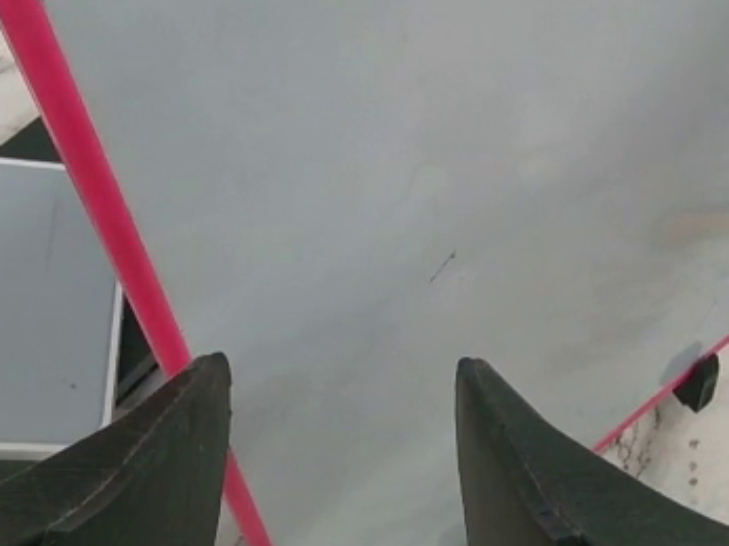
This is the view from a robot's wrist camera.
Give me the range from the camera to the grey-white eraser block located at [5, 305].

28 cm

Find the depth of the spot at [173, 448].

11 cm

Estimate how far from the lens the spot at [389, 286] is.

20 cm

